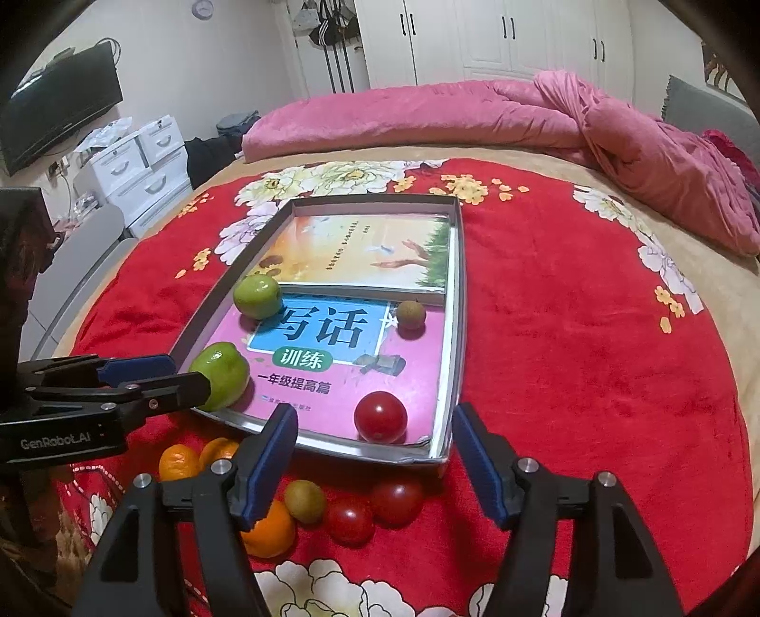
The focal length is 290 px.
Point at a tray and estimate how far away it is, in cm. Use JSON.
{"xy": [362, 352], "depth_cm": 22.0}
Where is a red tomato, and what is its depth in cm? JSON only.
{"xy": [381, 414], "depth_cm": 15.6}
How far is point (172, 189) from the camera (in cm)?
110.2
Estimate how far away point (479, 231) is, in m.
0.302
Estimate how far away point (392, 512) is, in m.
0.137
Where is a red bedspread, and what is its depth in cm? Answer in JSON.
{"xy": [597, 360], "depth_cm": 18.1}
